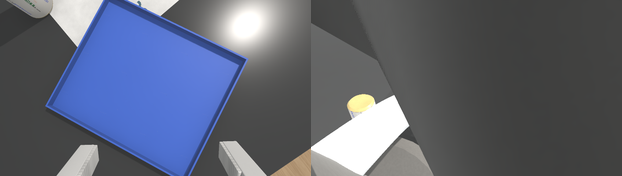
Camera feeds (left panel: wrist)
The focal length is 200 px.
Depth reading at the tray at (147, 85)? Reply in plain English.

The camera is separated from the tray at (147, 85) by 13.5 inches.

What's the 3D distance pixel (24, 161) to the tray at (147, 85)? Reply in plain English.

The distance from pixel (24, 161) to the tray at (147, 85) is 10.0 inches.

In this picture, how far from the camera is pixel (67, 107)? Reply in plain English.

The distance from the camera to pixel (67, 107) comes out to 13.7 inches.

